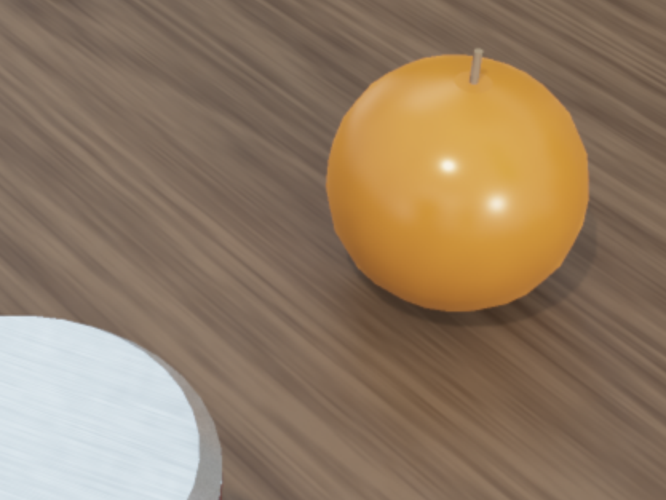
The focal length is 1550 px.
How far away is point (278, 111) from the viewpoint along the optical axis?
1.766 feet

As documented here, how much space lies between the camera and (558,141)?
1.410 ft

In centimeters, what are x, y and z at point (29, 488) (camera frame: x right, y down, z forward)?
(-4.9, 3.9, 25.4)

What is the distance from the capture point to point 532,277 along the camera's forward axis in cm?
43.7

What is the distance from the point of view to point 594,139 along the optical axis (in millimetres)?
540

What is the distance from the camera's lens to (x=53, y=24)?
1.869 ft

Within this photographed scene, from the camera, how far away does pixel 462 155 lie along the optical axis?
0.418 m

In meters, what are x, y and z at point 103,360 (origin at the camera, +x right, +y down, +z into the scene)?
(-0.041, 0.020, 0.278)

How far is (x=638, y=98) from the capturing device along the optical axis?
56.3 cm

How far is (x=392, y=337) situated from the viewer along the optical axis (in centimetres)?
45.3

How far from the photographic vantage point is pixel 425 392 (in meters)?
0.436

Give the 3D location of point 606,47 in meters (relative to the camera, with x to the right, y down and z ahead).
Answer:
(0.104, -0.077, 0.589)
